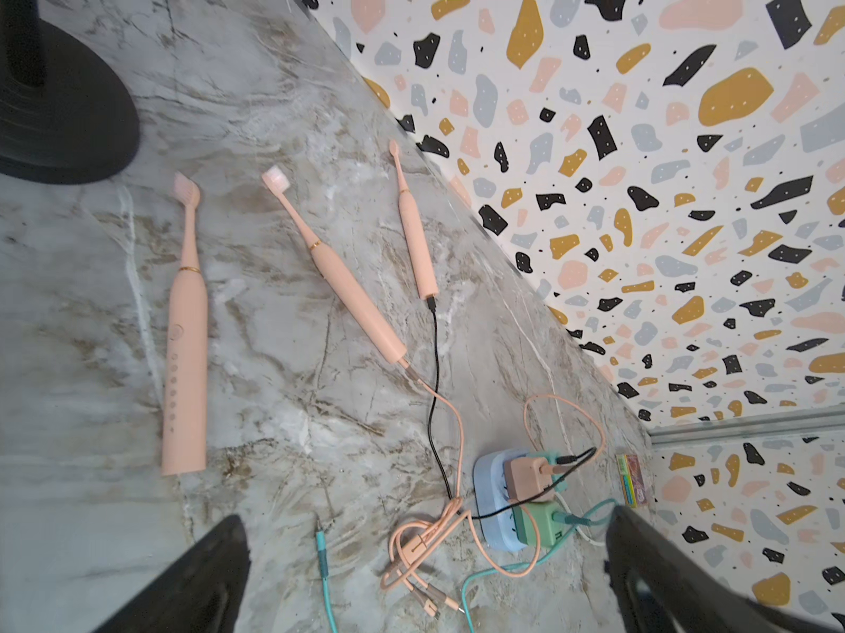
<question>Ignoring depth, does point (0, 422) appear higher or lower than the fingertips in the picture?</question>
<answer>higher</answer>
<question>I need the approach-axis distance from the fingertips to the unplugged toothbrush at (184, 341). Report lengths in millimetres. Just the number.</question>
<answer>152</answer>
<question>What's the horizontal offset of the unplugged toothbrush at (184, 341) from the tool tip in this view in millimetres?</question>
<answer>left by 163</answer>
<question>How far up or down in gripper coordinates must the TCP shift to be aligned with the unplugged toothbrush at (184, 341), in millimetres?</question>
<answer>down by 29</answer>
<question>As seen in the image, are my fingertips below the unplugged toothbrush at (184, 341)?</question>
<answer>yes</answer>
